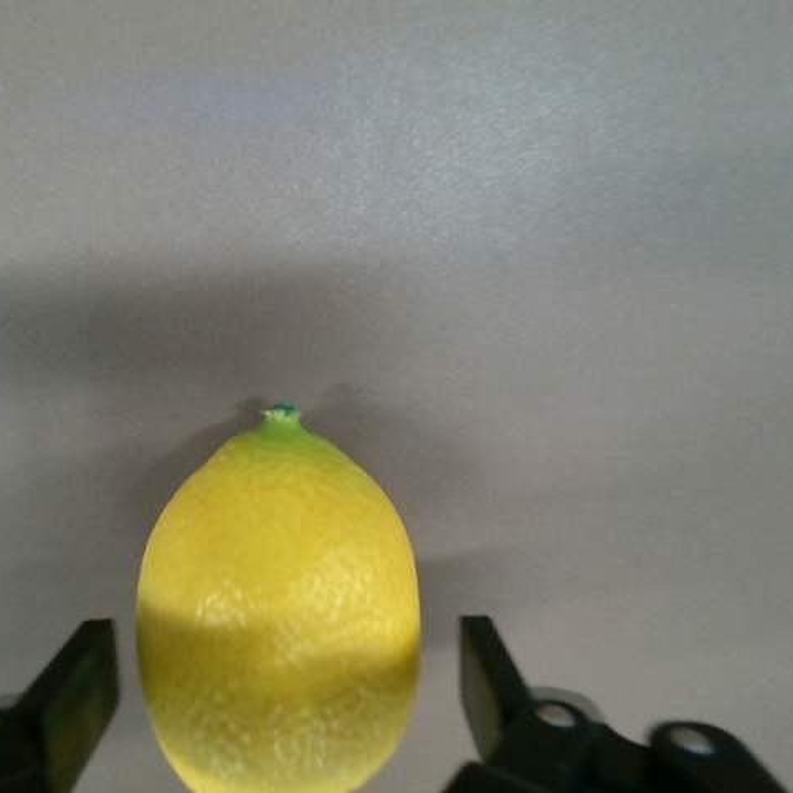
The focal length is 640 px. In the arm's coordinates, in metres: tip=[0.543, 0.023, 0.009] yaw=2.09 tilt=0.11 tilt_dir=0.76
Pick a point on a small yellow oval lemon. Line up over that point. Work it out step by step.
Small yellow oval lemon: pixel (281, 605)
Spot straight below the gripper: (289, 631)
Error right in the picture ≈ 0.001 m
Error up in the picture ≈ 0.027 m
Picture right, in the arm's axes = (cos(yaw), sin(yaw)) = (cos(2.09), sin(2.09)) = (-0.496, 0.868)
Picture up, in the arm's axes = (-sin(yaw), cos(yaw)) = (-0.868, -0.496)
Move = error right × picture right + error up × picture up = 0.001 × (-0.496, 0.868) + 0.027 × (-0.868, -0.496) = (-0.024, -0.013) m
Goal = tip + move = (0.543, 0.023) + (-0.024, -0.013) = (0.519, 0.010) m
Distance to move = √((-0.024)² + (-0.013)²) = 0.027 m
Lined up to begin with (within 0.02 m)? 0.027 ≥ 0.02, so no
